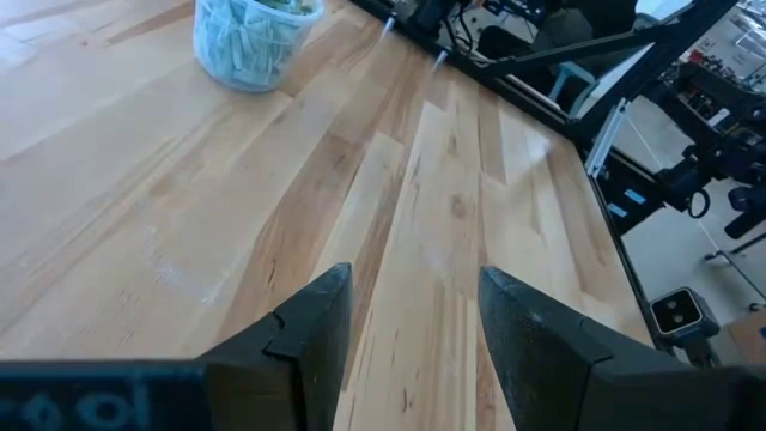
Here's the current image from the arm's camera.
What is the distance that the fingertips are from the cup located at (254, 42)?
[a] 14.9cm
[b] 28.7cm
b
